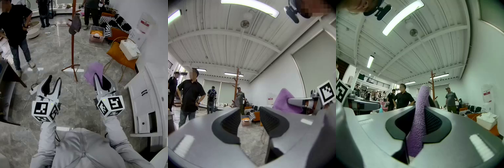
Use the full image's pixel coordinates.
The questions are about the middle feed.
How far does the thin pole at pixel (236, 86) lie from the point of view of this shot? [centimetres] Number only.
87.6
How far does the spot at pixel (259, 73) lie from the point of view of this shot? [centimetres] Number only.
307.5
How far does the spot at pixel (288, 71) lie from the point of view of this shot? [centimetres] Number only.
143.2
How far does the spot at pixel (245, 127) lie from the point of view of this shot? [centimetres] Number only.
150.7
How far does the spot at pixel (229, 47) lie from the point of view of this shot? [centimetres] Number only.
155.7
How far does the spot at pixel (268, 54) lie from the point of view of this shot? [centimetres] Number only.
189.9
